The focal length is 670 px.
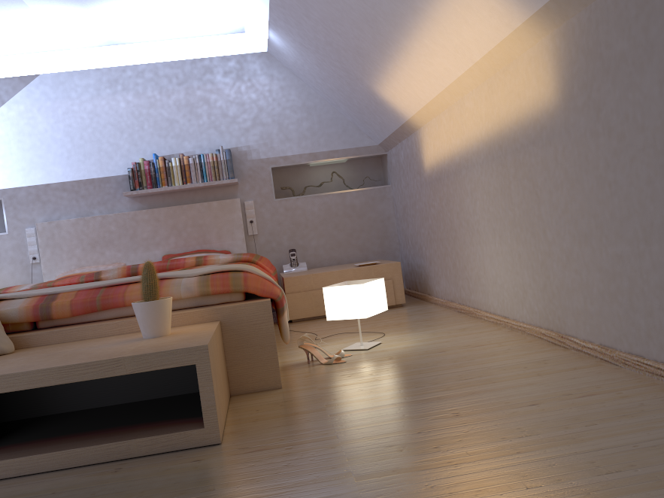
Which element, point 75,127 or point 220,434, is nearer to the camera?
point 220,434

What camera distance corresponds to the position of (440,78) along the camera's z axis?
11.9 ft

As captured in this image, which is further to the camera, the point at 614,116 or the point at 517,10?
the point at 517,10

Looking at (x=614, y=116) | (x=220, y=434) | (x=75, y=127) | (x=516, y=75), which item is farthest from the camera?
(x=75, y=127)

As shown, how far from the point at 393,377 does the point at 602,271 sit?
0.87 metres

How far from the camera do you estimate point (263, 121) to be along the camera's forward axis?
18.6 feet

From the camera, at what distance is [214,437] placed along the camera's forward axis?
2.01m

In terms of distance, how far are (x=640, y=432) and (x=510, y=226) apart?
166 cm

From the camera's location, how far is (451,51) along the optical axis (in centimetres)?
326

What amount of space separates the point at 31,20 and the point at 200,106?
141 cm

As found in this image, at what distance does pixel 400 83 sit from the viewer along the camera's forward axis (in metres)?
4.13

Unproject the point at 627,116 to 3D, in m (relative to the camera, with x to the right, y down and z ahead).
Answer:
(0.94, -0.42, 2.11)

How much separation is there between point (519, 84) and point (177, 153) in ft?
11.3

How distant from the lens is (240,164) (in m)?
5.66

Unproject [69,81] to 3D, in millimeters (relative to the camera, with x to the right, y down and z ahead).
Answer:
(-2161, -1378, 5498)

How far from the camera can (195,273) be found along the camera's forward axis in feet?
9.37

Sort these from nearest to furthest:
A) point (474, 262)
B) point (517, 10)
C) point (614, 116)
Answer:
point (614, 116)
point (517, 10)
point (474, 262)

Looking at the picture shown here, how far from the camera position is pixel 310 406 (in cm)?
233

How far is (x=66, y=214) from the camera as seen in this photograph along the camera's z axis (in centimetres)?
550

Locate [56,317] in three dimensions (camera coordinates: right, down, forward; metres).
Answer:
(-1.10, 0.27, 2.67)

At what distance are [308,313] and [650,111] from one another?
312 cm

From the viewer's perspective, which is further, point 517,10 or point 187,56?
point 187,56

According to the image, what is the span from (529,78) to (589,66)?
50 cm
